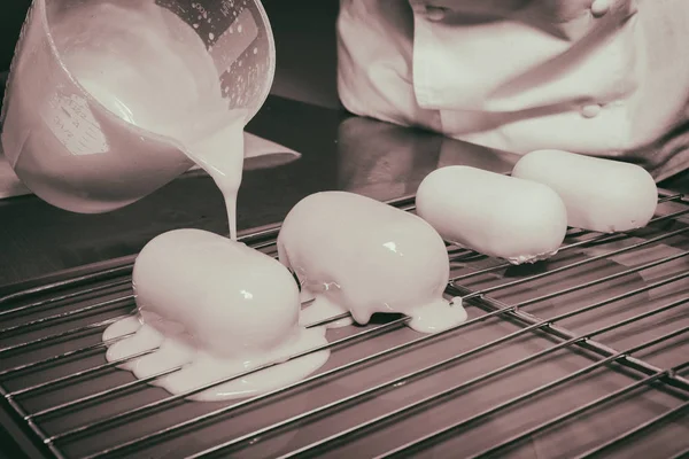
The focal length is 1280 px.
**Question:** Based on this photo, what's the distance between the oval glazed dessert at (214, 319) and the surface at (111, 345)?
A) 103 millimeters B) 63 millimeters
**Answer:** B

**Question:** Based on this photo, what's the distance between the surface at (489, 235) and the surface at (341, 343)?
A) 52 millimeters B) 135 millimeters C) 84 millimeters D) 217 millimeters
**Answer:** B

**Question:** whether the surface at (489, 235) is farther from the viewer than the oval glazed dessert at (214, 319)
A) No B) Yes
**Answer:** B

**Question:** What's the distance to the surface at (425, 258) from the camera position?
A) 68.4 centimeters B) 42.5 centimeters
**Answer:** A

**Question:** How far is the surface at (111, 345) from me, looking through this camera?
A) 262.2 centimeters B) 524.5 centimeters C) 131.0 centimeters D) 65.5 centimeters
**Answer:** D

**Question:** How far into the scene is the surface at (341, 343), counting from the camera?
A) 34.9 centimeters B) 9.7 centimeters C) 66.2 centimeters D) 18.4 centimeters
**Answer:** C

